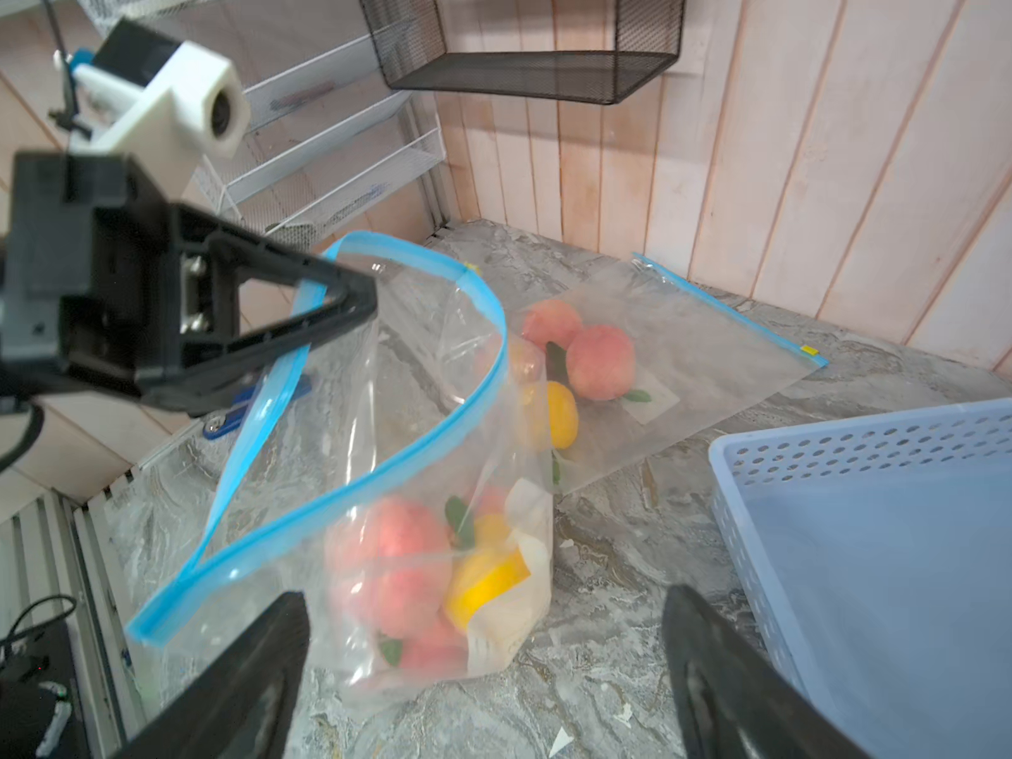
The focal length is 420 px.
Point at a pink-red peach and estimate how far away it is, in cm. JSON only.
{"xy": [603, 349], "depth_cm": 44.7}
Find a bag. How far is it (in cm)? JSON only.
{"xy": [658, 362], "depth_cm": 49.9}
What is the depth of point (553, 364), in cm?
48.0
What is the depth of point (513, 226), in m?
0.750
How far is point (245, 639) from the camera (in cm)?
7.9
